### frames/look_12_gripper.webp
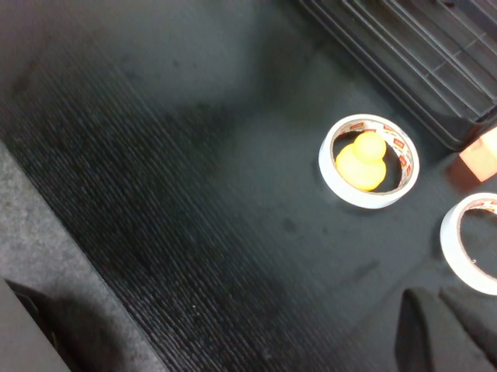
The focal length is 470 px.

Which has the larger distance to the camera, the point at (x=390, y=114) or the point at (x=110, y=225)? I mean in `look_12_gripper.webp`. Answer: point at (x=390, y=114)
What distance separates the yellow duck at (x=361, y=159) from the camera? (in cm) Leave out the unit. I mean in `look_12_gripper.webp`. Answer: 43.2
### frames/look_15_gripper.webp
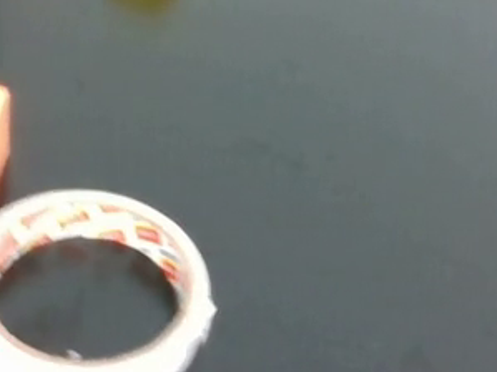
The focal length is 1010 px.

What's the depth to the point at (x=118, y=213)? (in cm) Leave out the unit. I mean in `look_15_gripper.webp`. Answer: 40.6
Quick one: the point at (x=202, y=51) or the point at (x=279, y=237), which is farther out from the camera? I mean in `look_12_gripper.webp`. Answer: point at (x=202, y=51)
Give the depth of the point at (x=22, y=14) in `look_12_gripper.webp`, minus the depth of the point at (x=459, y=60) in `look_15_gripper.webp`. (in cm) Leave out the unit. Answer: -10.3
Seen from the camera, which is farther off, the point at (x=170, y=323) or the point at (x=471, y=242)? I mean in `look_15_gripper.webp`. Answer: point at (x=471, y=242)
